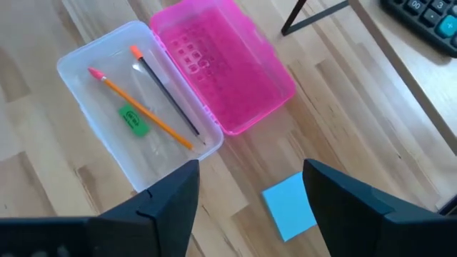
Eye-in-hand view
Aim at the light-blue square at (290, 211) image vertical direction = down
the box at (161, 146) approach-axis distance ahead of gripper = 20.6 cm
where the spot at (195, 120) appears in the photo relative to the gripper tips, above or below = above
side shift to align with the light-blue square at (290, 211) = right: 7.8 cm
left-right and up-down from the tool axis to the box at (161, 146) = left: 11.2 cm / down: 8.3 cm
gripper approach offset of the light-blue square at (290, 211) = 18.3 cm
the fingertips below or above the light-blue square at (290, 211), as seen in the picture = above
